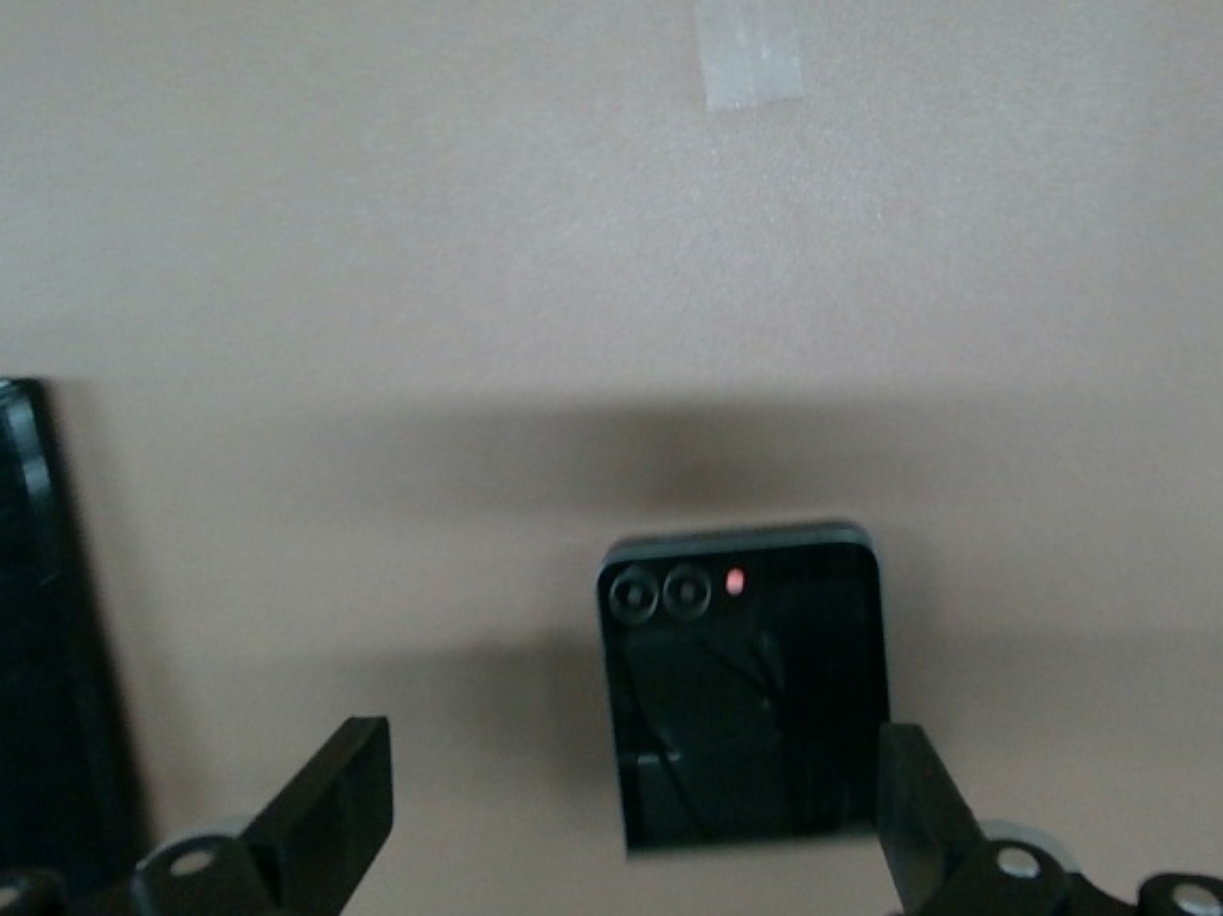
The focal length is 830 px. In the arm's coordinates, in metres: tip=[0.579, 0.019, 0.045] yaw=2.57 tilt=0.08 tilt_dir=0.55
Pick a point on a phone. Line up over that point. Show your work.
Phone: pixel (741, 695)
Where the gripper would land: (653, 655)
Error right in the picture: about 0.021 m
Error up in the picture: about -0.010 m
Picture right, in the arm's axes = (cos(yaw), sin(yaw)) = (cos(2.57), sin(2.57)) = (-0.841, 0.541)
Picture up, in the arm's axes = (-sin(yaw), cos(yaw)) = (-0.541, -0.841)
Move = error right * picture right + error up * picture up = 0.021 * (-0.841, 0.541) + (-0.010) * (-0.541, -0.841) = (-0.012, 0.020) m
Goal = tip + move = (0.579, 0.019) + (-0.012, 0.020) = (0.567, 0.039) m
Length of the move = sqrt((-0.012)^2 + 0.020^2) = 0.023 m
Lined up before moving (within 0.02 m)? 0.023 >= 0.02, so no
